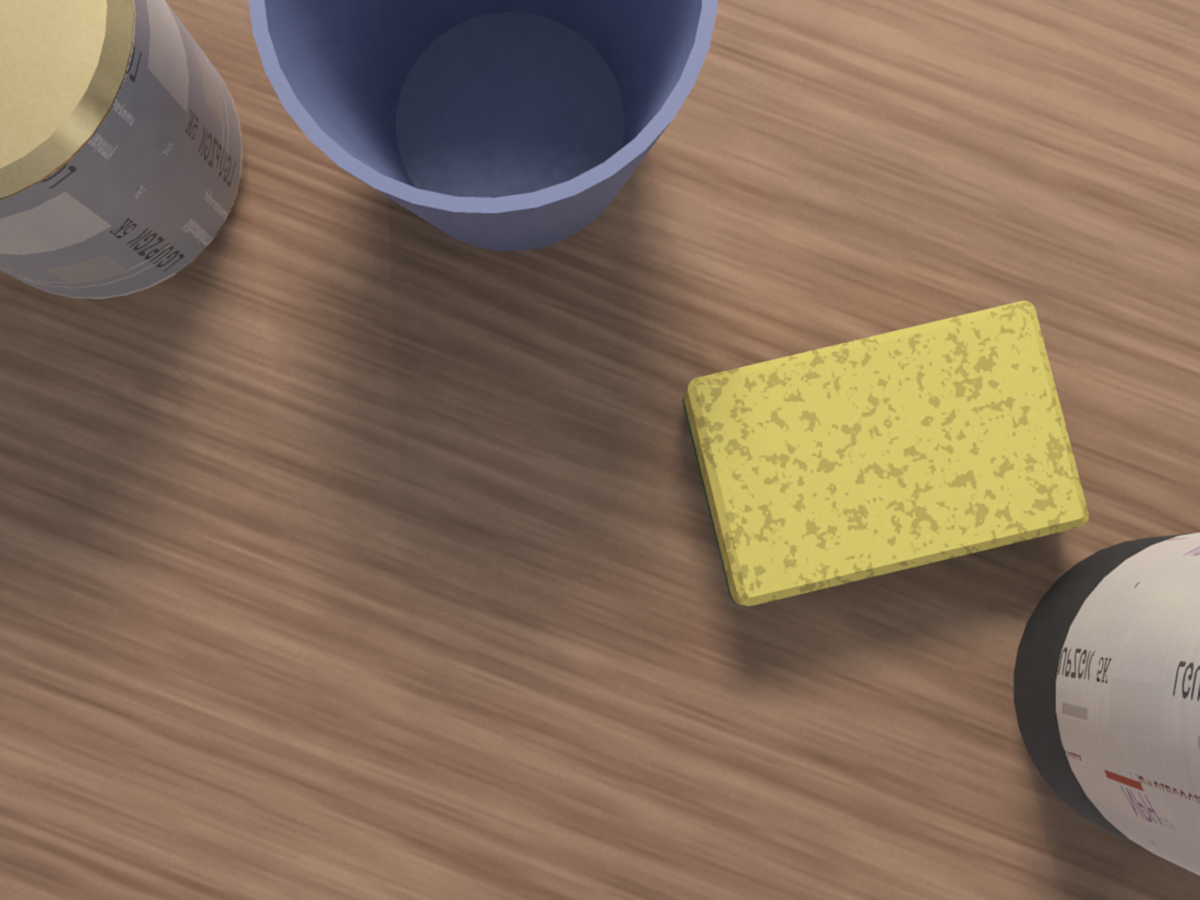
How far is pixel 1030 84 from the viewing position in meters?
0.437

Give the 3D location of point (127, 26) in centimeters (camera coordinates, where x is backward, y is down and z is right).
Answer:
(-32.9, -8.2, -9.1)

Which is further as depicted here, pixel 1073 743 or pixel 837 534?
pixel 837 534

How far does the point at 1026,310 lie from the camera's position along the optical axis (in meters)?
0.403

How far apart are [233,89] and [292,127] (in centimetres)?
1.8

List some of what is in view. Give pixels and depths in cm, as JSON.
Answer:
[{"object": "sponge", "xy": [883, 454], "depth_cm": 40.0}]

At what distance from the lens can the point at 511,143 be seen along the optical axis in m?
0.432

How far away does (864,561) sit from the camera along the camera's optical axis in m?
0.398

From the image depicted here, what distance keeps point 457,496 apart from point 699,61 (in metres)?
0.143

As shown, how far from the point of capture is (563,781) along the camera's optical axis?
0.423m

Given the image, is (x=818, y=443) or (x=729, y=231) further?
(x=729, y=231)

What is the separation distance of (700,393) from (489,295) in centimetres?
6.6

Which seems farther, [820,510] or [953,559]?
[953,559]

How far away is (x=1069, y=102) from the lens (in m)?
0.437

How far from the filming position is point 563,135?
432mm

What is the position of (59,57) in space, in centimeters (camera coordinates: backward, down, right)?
(-32.5, -7.5, -10.3)

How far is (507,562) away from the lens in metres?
0.427

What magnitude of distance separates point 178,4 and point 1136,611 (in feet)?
0.915
